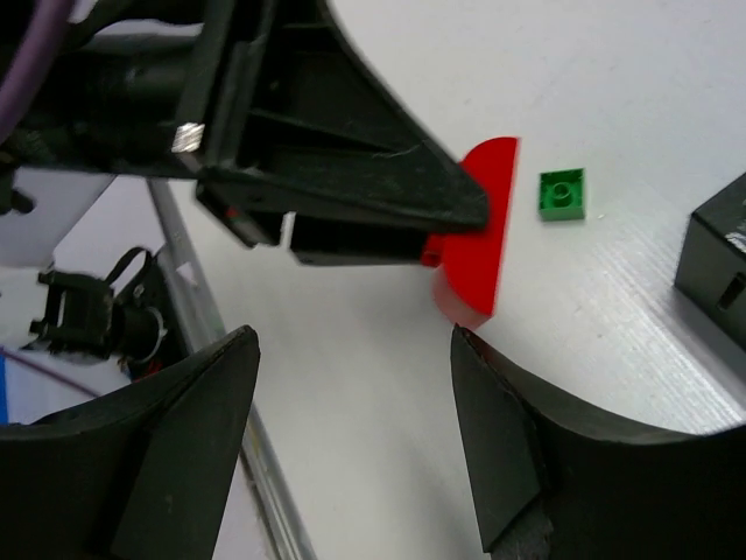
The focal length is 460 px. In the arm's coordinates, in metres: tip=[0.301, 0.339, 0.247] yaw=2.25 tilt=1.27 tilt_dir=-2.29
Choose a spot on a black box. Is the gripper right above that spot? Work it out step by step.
Black box: pixel (711, 277)
Going straight down, the gripper lands at: (512, 399)
Offset right in the picture ≈ 0.124 m
Offset up in the picture ≈ 0.049 m
Picture right, in the arm's axes = (cos(yaw), sin(yaw)) = (cos(2.25), sin(2.25)) = (-0.628, 0.778)
Picture up, in the arm's axes = (-sin(yaw), cos(yaw)) = (-0.778, -0.628)
Move = offset right × picture right + offset up × picture up = 0.124 × (-0.628, 0.778) + 0.049 × (-0.778, -0.628) = (-0.116, 0.066) m
Goal = tip + move = (0.301, 0.339) + (-0.116, 0.066) = (0.185, 0.405) m
Distance to move = √((-0.116)² + 0.066²) = 0.133 m
Lined up (within 0.02 m)? 0.133 ≥ 0.02, so no
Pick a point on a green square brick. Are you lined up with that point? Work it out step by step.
Green square brick: pixel (561, 187)
Going straight down, the gripper lands at: (512, 399)
Offset right in the picture ≈ 0.056 m
Offset up in the picture ≈ 0.151 m
Picture right, in the arm's axes = (cos(yaw), sin(yaw)) = (cos(2.25), sin(2.25)) = (-0.628, 0.778)
Picture up, in the arm's axes = (-sin(yaw), cos(yaw)) = (-0.778, -0.628)
Move = offset right × picture right + offset up × picture up = 0.056 × (-0.628, 0.778) + 0.151 × (-0.778, -0.628) = (-0.153, -0.051) m
Goal = tip + move = (0.301, 0.339) + (-0.153, -0.051) = (0.148, 0.288) m
Distance to move = √((-0.153)² + (-0.051)²) = 0.161 m
Lined up (within 0.02 m)? 0.161 ≥ 0.02, so no
